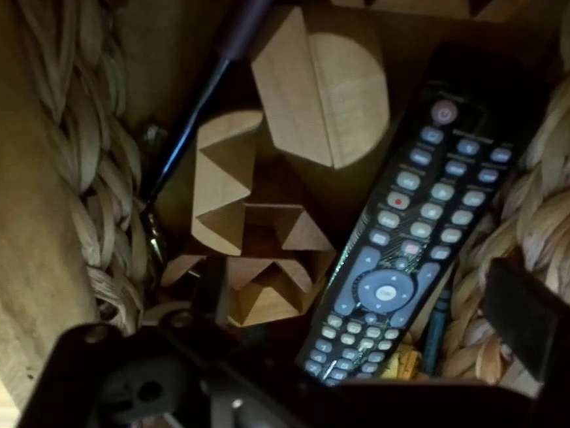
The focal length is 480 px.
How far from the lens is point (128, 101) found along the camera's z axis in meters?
0.193

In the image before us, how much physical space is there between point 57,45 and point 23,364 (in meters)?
0.087

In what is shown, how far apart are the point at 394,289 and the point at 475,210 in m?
0.051

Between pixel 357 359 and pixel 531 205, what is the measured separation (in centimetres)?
11.3

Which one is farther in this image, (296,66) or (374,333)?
(374,333)

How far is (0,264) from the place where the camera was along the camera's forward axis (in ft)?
0.353

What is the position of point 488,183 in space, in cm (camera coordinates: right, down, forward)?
(8.0, -1.2, 19.2)

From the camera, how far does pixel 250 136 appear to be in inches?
7.60

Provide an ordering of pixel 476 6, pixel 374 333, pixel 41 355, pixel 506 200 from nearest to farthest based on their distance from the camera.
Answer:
pixel 41 355
pixel 476 6
pixel 506 200
pixel 374 333

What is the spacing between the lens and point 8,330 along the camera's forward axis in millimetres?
114

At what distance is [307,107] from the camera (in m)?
0.176

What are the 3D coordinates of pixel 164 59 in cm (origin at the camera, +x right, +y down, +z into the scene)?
(-4.6, -5.9, 18.2)

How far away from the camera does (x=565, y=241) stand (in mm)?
177

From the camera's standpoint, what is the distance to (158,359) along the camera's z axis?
109mm

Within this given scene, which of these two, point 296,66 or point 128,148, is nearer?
point 296,66

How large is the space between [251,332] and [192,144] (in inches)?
4.74

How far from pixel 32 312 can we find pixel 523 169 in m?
0.193

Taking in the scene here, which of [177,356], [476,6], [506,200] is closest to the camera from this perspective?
[177,356]

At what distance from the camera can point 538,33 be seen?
0.180 m

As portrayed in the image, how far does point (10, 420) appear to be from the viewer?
0.389 metres

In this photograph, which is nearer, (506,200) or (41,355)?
(41,355)

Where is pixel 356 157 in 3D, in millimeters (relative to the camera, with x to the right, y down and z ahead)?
(28, -22, 191)

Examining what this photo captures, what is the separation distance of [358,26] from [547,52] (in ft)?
0.254
